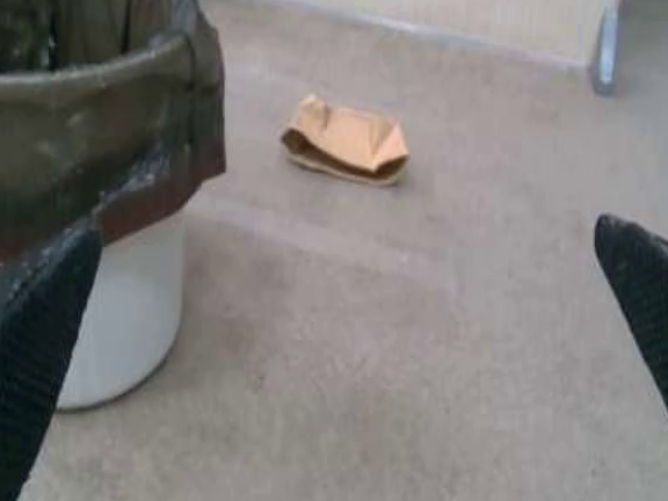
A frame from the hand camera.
Given the spot at x=470, y=248 and the spot at x=382, y=382, return the one closer to the camera. Answer: the spot at x=382, y=382
How far away does the spot at x=176, y=480 sit from the point where this was shot? Answer: ~45.7 cm
Is the gap between the camera and the spot at x=448, y=5 smaller than 300 cm? Reply YES or NO. Answer: YES
How far back from the lens is the spot at x=644, y=146? Answer: ~108.4 cm
